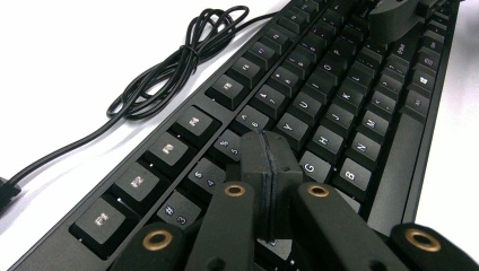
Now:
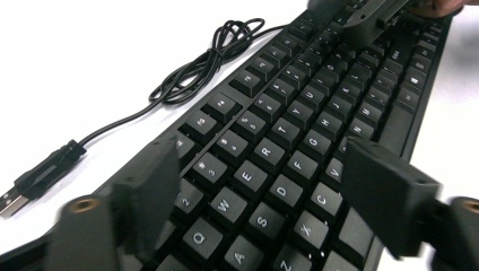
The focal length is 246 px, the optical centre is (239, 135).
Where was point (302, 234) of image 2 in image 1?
out of view
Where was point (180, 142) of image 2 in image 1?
[140, 180]
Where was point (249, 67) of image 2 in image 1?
[229, 70]
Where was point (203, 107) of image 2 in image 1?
[172, 128]
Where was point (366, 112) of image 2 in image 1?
[371, 124]
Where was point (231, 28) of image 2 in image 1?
[209, 19]
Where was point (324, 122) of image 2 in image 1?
[322, 140]
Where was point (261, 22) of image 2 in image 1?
[245, 10]
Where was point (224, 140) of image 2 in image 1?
[197, 172]
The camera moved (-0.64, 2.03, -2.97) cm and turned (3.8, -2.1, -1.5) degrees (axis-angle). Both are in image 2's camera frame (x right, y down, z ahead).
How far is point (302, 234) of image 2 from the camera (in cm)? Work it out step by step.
In image 1: out of view, so can't triangulate
Depth ≈ 11.4 cm
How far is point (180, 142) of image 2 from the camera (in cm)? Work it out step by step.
In image 1: (140, 180)
Lens distortion: small
Corrected for the turn = (140, 180) rotated by (-3.8, 2.1, 1.5) degrees = (148, 194)
Disparity in y = 194 - 142 = 52 px
Pixels from centre = 194 - 135 = 59 px
Depth = (focal length * move down - pixels from centre * move ahead) / disparity = (246 * 2.03 - 59 * (-2.97)) / 52 = (499.38 - (-175.23)) / 52 = 674.61 / 52 = 13.0 cm
